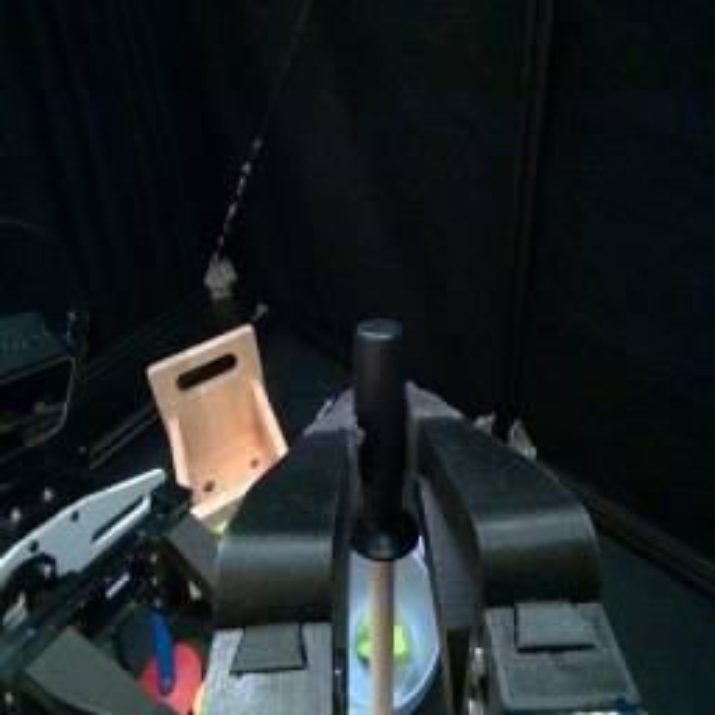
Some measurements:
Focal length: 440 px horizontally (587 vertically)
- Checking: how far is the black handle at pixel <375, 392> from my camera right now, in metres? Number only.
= 0.12
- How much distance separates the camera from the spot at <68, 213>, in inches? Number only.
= 28
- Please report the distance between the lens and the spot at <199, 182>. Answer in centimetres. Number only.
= 85
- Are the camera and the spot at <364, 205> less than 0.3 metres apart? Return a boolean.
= False
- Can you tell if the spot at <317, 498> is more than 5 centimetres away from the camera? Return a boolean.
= True
